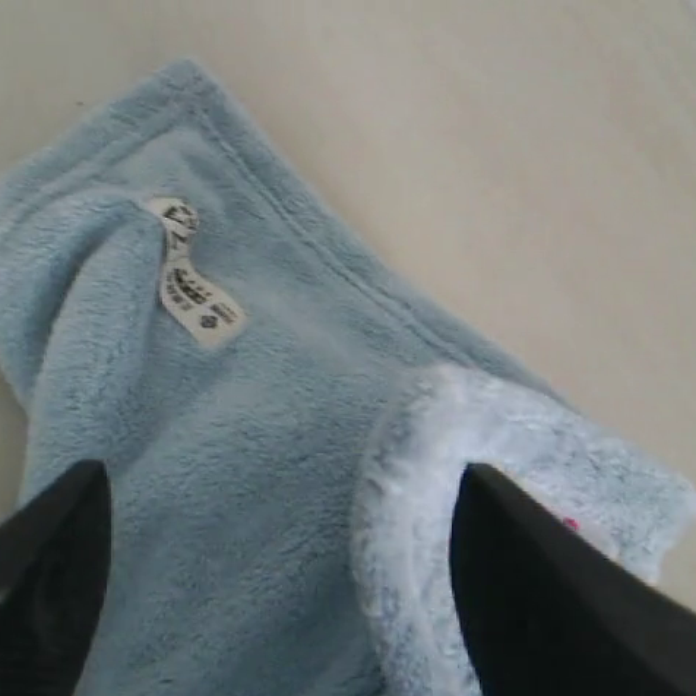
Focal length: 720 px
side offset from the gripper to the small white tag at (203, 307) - left by 2.8 cm
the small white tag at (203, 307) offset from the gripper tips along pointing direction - 13.0 cm
